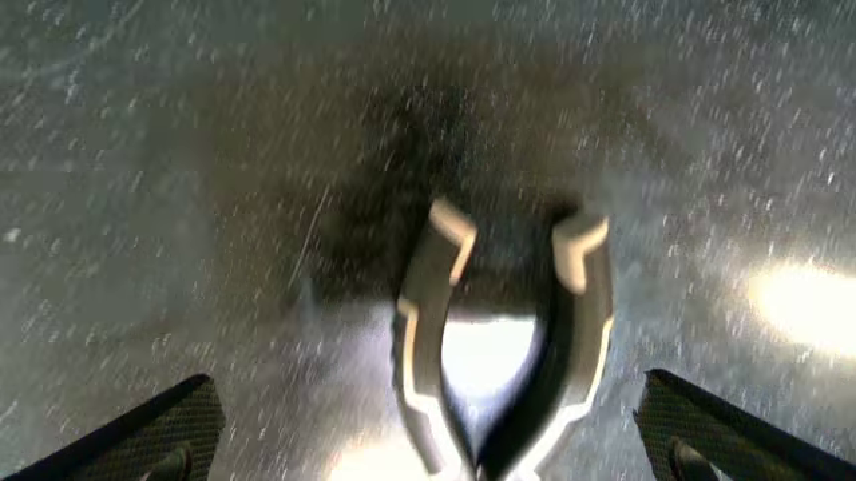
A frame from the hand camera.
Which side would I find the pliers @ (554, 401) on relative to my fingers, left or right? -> Going by the photo, right.
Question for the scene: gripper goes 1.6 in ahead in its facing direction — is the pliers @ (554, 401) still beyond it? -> no
